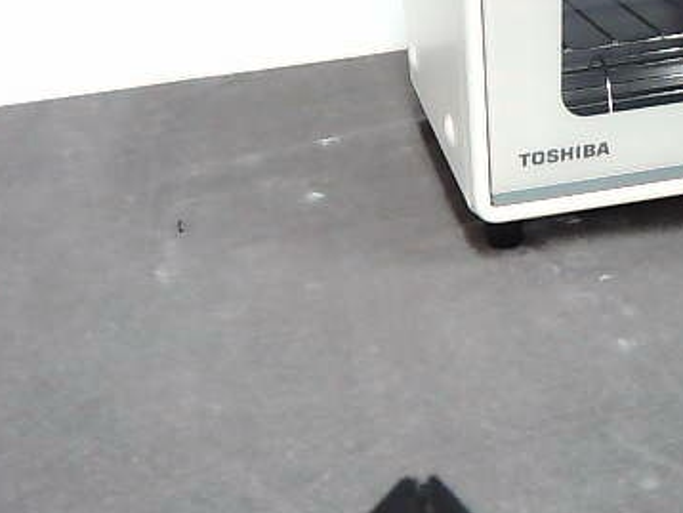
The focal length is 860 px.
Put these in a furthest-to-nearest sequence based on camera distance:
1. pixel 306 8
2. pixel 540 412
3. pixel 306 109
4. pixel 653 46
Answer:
1. pixel 306 8
2. pixel 306 109
3. pixel 653 46
4. pixel 540 412

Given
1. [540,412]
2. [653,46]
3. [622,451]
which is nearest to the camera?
[622,451]

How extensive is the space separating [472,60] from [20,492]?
0.24 meters

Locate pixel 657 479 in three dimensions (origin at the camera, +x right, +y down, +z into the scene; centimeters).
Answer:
(10.5, 7.4, 27.7)

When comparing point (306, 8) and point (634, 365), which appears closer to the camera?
point (634, 365)

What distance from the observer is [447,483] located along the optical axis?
0.951 ft

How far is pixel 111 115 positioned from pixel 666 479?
51.2cm

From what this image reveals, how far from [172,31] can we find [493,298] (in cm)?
42.1

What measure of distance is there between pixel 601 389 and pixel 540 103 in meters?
0.13

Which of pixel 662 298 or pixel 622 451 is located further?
pixel 662 298

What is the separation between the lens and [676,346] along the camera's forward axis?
13.31 inches

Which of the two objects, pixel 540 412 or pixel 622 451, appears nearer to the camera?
pixel 622 451

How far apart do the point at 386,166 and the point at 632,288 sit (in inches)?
7.67

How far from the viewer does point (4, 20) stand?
0.69m

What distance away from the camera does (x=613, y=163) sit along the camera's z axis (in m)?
0.39

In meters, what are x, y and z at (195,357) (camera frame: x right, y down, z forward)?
(-0.063, 0.044, 0.378)

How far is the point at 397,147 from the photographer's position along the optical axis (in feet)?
1.81

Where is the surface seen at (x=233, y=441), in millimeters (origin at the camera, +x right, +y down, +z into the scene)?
(-40, 70, 326)

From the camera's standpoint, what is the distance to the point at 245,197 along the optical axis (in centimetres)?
51.6

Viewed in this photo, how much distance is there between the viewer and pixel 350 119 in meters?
0.60

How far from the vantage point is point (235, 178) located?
540mm

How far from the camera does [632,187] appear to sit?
395 millimetres

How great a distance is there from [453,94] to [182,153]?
235mm
